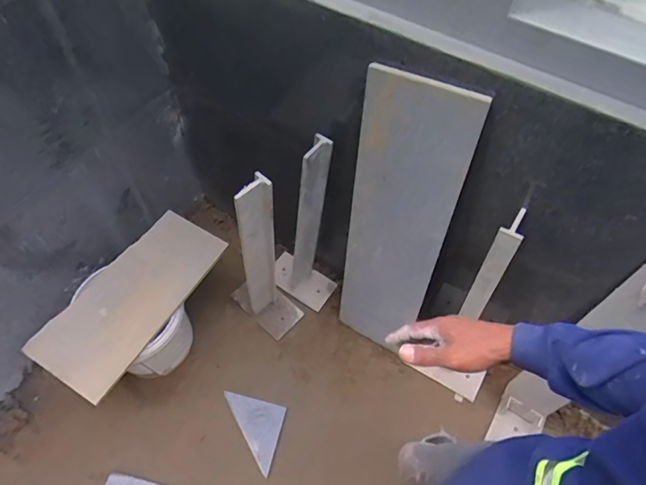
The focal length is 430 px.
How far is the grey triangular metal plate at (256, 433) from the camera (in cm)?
135.8
